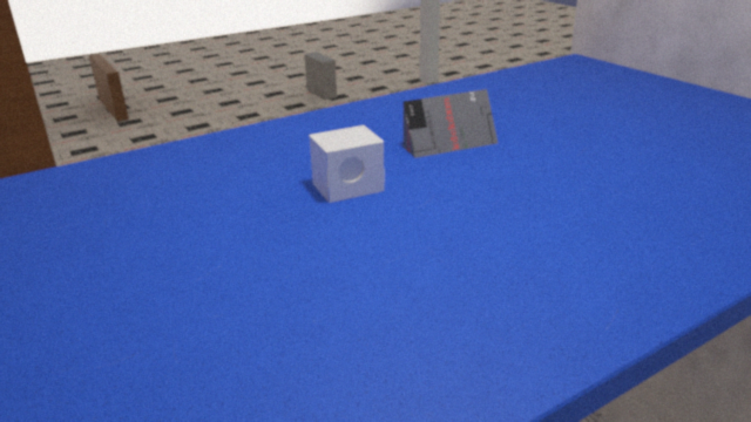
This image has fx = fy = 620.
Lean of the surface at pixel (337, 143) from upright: 89 deg
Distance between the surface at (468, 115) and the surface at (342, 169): 22.5 cm
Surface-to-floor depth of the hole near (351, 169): 0.5 cm
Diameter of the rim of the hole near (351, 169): 3.0 cm
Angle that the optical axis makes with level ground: 28 deg
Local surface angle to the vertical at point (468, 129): 31 deg
